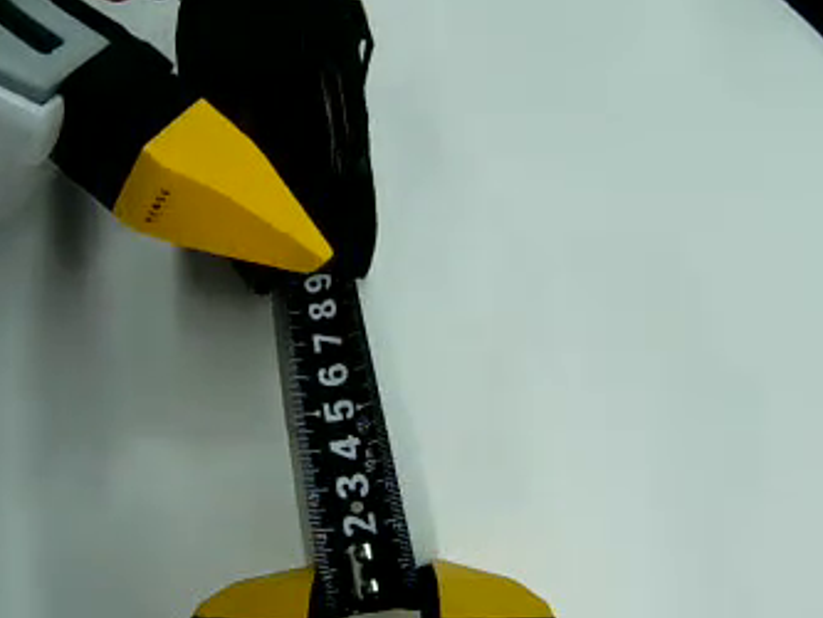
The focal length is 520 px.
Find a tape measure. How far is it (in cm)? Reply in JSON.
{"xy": [364, 567], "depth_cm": 10.7}
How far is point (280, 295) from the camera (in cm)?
15.4
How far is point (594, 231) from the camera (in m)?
0.167
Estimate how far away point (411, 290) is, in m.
0.164
